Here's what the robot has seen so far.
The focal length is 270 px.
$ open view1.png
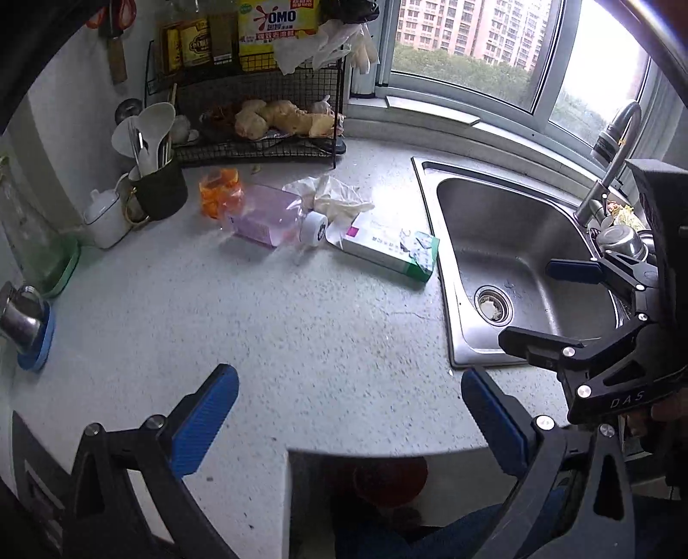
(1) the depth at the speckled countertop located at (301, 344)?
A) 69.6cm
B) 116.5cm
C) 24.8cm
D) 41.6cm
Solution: C
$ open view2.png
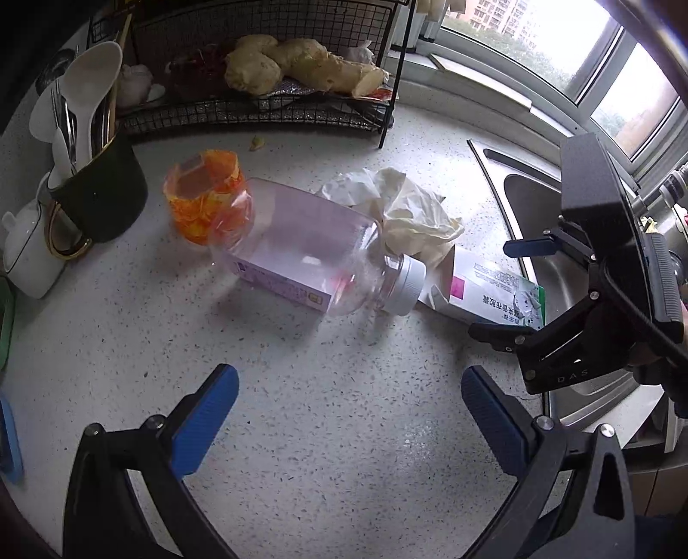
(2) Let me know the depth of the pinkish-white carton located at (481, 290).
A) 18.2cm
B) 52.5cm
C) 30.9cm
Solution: A
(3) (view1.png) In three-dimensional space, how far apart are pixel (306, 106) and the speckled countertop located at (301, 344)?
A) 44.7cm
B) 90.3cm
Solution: A
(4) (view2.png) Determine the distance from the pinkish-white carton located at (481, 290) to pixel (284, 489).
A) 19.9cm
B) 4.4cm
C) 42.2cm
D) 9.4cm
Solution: A
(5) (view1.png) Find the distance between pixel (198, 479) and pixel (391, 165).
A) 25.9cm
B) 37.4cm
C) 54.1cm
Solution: C
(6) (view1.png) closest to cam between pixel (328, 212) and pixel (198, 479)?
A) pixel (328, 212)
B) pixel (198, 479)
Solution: B
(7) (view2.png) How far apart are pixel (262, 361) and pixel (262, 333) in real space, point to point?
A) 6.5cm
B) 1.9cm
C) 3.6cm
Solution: B
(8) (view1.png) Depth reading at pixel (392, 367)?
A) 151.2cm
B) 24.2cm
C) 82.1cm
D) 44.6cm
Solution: B
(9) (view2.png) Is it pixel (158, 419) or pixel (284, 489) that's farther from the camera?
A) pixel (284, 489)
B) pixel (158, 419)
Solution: A
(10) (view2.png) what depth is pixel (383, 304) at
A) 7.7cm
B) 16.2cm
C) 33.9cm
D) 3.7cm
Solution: B
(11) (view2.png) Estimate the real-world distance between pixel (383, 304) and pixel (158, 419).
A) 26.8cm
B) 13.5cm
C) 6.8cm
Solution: B
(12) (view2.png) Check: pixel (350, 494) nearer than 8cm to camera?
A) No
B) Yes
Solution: A
